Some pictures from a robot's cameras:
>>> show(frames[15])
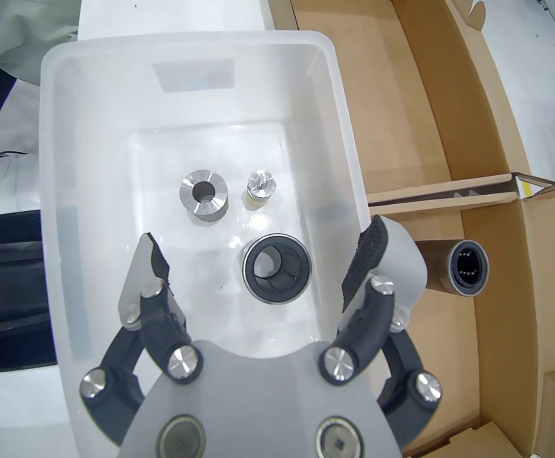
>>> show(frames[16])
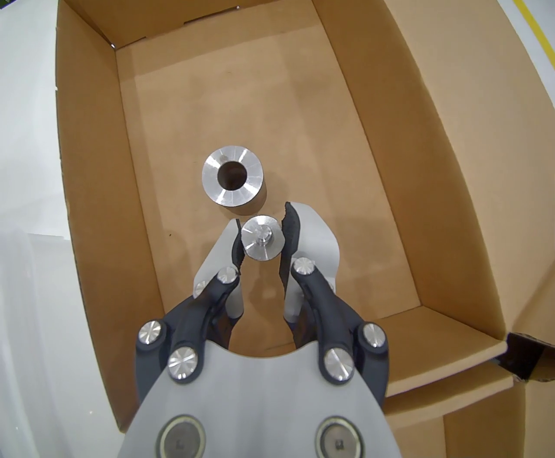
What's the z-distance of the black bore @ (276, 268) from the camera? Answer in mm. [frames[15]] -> About 219 mm from the camera.
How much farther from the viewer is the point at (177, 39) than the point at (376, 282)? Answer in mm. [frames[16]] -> I'd say 31 mm.
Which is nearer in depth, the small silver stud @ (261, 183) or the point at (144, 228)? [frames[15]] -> The small silver stud @ (261, 183) is nearer.
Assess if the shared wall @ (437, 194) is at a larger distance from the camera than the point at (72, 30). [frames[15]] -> no
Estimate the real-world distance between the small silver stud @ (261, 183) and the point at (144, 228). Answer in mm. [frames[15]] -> About 127 mm, straight-line.
